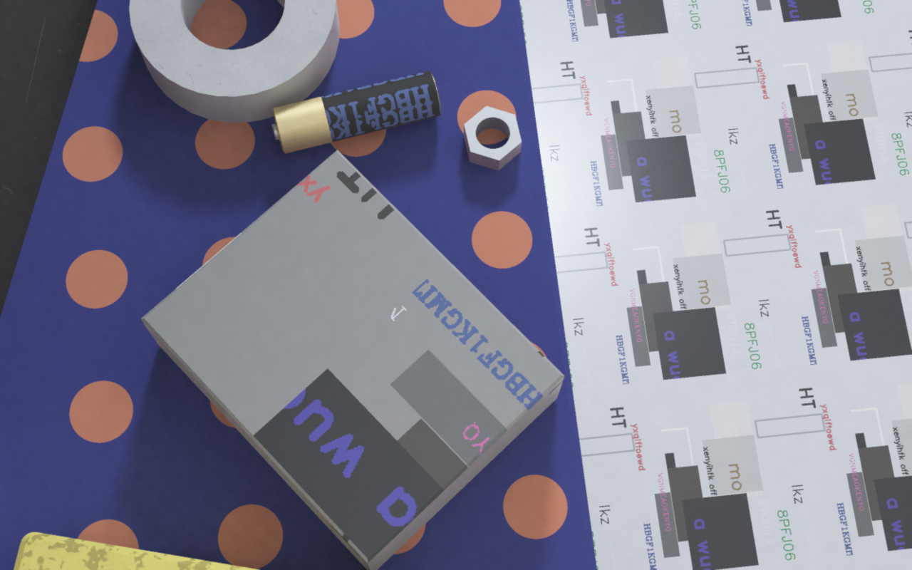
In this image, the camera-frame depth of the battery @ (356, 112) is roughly 43.6 cm.
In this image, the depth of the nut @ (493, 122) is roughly 44.5 cm.
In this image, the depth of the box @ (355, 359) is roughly 39.7 cm.
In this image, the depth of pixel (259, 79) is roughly 43.3 cm.
